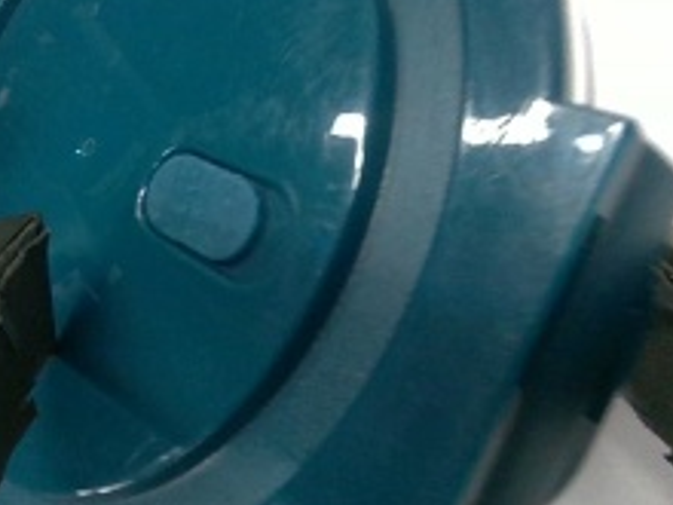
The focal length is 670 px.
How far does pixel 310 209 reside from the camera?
0.075 meters

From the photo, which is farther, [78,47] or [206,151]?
[78,47]

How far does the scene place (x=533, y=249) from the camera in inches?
2.47

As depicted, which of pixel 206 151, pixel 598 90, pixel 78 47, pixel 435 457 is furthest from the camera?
pixel 598 90

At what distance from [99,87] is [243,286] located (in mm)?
50

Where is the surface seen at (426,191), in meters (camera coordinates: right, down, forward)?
(0.009, -0.006, 0.069)

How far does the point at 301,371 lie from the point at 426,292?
0.017 metres

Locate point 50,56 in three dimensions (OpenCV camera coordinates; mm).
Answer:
(-56, -38, 123)

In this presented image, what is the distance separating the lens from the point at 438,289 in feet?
0.219

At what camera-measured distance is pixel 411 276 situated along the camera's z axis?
0.224 feet

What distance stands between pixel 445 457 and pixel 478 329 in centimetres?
1.2

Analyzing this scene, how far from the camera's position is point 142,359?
85mm

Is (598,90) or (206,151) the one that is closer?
(206,151)

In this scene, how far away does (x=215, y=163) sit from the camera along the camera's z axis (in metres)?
0.084

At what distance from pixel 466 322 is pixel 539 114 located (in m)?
0.021

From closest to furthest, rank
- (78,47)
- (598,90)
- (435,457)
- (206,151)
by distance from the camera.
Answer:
(435,457) < (206,151) < (78,47) < (598,90)

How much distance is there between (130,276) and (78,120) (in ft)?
0.117

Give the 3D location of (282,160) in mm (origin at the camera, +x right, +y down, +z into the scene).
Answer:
(-7, -11, 79)

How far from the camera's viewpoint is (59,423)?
90 mm

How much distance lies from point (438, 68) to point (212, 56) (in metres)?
0.034

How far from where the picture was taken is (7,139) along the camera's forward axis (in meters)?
0.128

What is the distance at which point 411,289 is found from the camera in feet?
0.224

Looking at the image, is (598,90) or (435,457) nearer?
(435,457)
